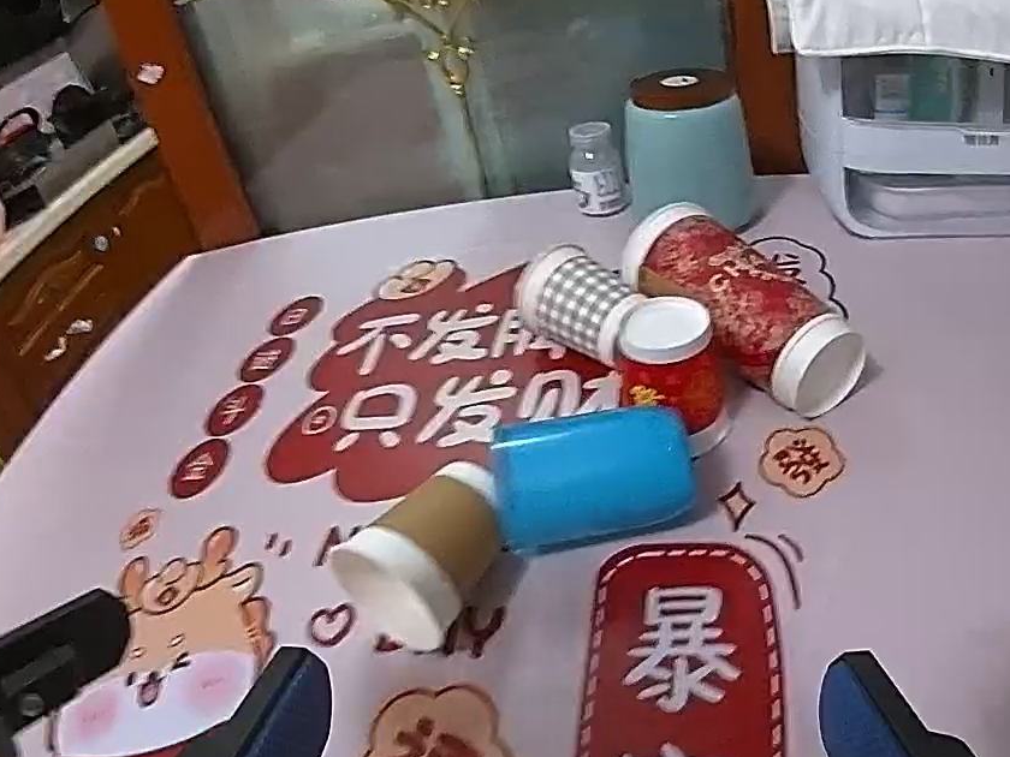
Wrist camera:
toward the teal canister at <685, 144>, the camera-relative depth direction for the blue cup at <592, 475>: farther
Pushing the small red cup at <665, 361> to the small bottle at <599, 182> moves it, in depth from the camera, farther
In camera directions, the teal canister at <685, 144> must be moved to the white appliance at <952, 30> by 185 millimeters to the right, 52 millimeters up and 148 millimeters back.
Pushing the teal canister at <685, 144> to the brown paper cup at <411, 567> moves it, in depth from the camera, closer
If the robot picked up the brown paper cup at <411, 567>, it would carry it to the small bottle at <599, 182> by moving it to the right in the frame.
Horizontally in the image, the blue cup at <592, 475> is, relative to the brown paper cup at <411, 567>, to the right.
